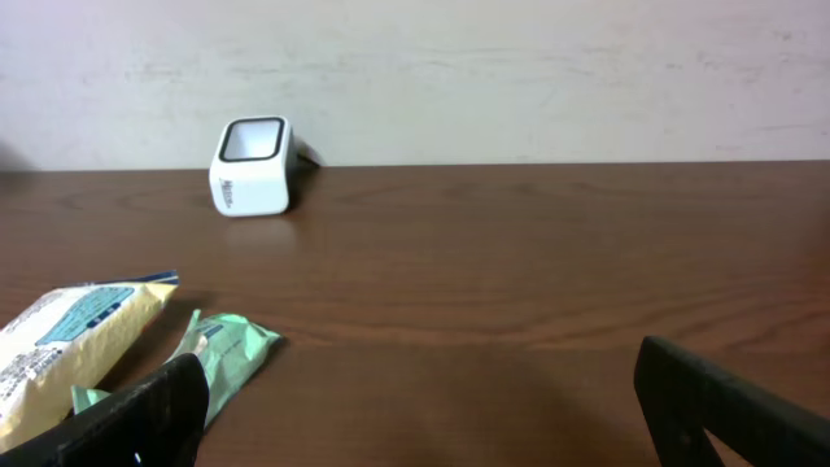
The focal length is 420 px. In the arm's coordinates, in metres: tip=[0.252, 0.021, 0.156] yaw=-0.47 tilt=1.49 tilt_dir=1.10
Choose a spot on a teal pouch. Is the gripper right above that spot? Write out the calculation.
Teal pouch: at (228, 343)
Going straight down, the gripper lands: below the picture
Error right in the picture ≈ -0.132 m
Error up in the picture ≈ 0.146 m
Picture right, in the arm's axes = (cos(yaw), sin(yaw)) = (cos(-0.47), sin(-0.47)) = (0.892, -0.453)
Picture up, in the arm's axes = (-sin(yaw), cos(yaw)) = (0.453, 0.892)
Move = error right · picture right + error up · picture up = -0.132 · (0.892, -0.453) + 0.146 · (0.453, 0.892) = (-0.052, 0.190) m
Target = tip + move = (0.252, 0.021) + (-0.052, 0.190) = (0.200, 0.211) m
Distance to move = √((-0.052)² + 0.190²) = 0.197 m
Lined up (within 0.02 m)? 0.197 ≥ 0.02, so no
